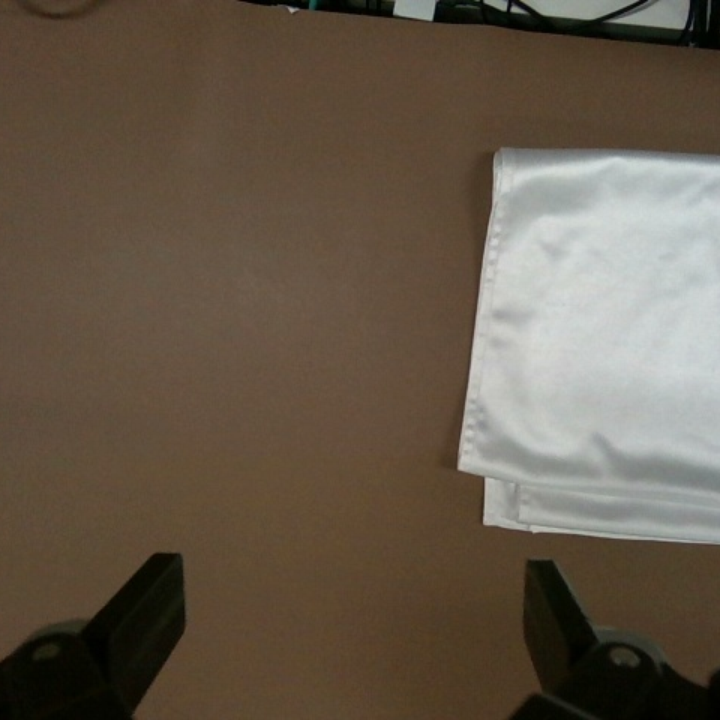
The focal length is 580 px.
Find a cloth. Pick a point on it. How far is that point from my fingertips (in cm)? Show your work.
Where the fingertips would meet: at (355, 586), depth ≈ 16.4 cm
Cloth: at (687, 345), depth ≈ 54.2 cm
Forward = object depth - fingertip depth = 54.2 - 16.4 = 37.8 cm
Right of the fingertips ≈ 28.8 cm
Down from the fingertips ≈ -8.2 cm
Distance = √(forward² + right² + down²) = √(37.8² + 28.8² + (-8.2)²) = 48.2 cm
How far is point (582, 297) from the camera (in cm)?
54.5
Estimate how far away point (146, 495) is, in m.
0.576
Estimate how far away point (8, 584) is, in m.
0.585
